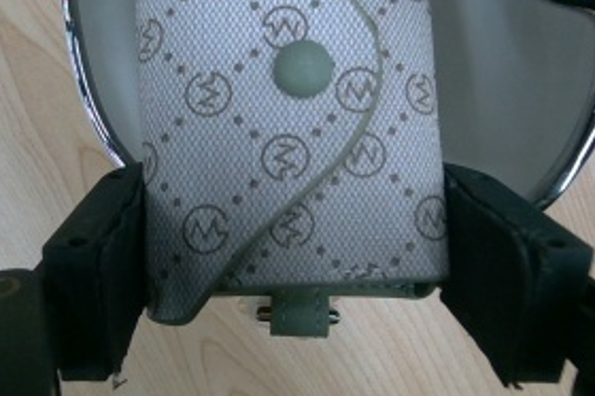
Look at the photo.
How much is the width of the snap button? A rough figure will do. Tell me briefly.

0.01 meters or so.

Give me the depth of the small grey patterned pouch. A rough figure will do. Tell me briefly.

Roughly 0.08 meters from the viewpoint.

